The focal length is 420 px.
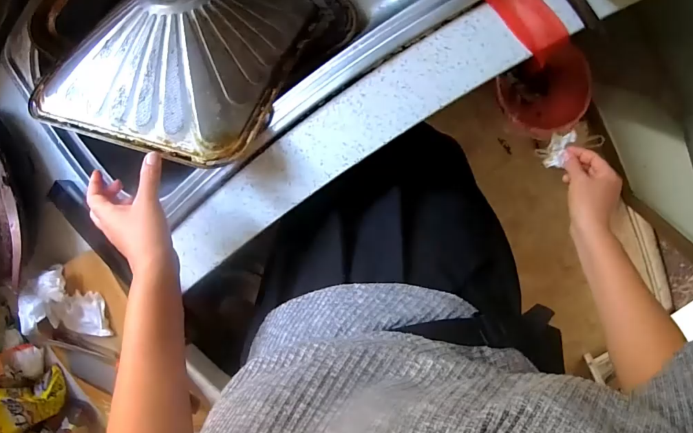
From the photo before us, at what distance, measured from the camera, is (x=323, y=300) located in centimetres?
37.7

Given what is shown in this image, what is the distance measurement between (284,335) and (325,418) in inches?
6.19

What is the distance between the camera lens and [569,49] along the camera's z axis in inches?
34.73

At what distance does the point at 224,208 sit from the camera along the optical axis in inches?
19.99

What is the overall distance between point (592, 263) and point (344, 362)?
296 millimetres

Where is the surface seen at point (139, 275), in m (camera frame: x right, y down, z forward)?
(-0.187, 0.047, 0.345)

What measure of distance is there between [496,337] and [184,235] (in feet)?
1.32

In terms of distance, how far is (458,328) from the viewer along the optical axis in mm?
336

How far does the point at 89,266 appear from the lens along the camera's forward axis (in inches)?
22.02

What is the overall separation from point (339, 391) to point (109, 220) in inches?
11.18

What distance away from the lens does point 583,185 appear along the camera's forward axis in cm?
42.7

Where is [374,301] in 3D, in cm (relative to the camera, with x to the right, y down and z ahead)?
(2.4, 7.3, 35.8)

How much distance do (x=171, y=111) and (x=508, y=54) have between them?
1.181 feet

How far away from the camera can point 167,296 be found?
0.35m

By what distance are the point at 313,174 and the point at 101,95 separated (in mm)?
269

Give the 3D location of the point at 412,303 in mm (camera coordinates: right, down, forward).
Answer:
(56, 74, 352)

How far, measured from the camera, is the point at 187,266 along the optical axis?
0.55m

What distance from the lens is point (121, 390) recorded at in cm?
29.4
